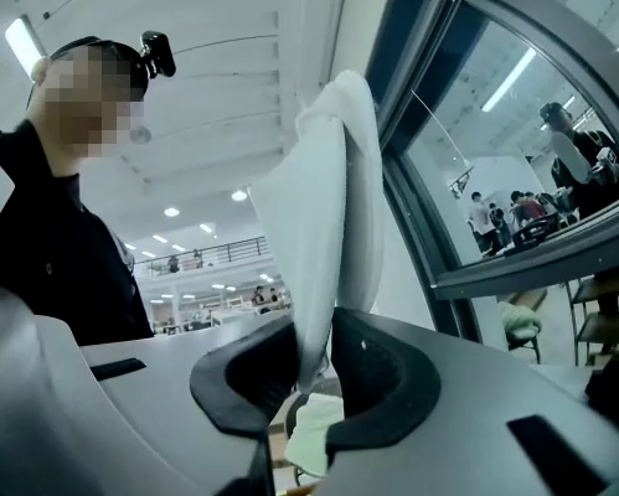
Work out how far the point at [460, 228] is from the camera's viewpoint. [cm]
Somewhere near 81.9 cm.

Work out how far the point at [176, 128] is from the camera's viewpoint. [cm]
Somewhere near 142.9 cm.

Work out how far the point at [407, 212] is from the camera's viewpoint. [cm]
Somewhere near 83.0 cm.

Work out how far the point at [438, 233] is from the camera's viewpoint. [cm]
Somewhere near 80.3 cm.

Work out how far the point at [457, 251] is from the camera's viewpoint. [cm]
Somewhere near 78.7 cm.

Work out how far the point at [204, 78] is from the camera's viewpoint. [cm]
Somewhere near 106.5 cm.

